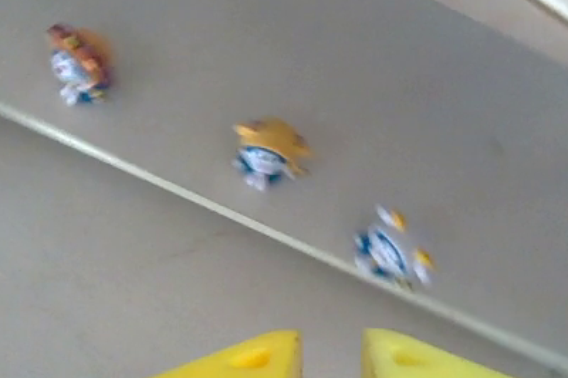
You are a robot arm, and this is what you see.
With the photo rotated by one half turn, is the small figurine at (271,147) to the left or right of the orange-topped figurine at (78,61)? Left
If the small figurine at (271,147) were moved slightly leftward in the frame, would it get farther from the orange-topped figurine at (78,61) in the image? No
